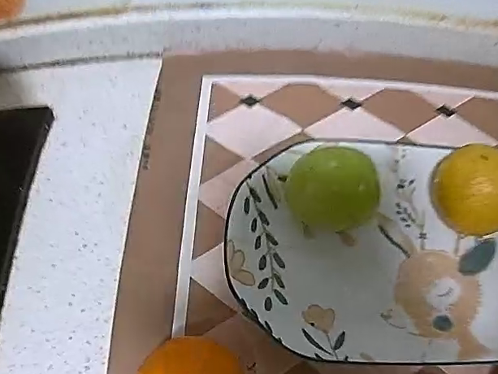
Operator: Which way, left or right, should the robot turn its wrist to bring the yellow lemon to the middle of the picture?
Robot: right
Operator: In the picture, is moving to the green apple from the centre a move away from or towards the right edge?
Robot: towards
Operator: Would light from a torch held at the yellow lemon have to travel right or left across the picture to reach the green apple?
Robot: left
